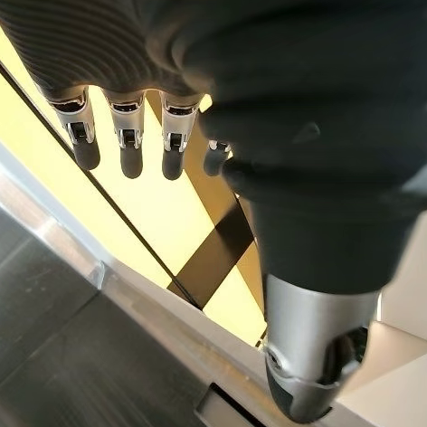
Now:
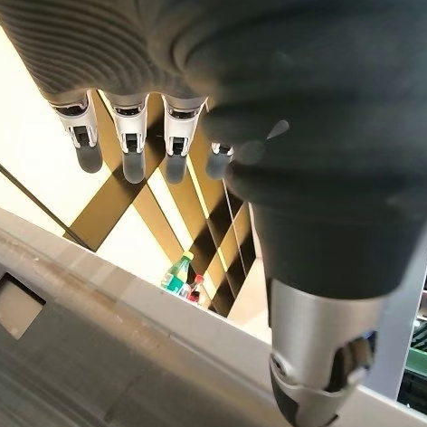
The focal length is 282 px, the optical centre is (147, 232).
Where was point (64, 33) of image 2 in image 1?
on the gripper
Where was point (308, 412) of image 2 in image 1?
on the gripper
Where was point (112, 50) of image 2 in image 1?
on the gripper
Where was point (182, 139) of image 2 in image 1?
moved
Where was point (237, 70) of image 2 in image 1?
on the gripper
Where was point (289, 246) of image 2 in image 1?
on the gripper
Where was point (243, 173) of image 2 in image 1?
on the gripper
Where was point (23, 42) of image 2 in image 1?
on the gripper
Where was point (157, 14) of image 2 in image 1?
on the gripper
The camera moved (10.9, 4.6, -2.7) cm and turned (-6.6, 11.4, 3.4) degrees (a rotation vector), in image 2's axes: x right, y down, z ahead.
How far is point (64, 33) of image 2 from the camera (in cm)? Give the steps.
Same point in image 1: it moves with the camera, so can't triangulate
Estimated depth ≈ 6.9 cm
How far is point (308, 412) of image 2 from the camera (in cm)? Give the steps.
Same point in image 1: it moves with the camera, so can't triangulate
Estimated depth ≈ 7.9 cm
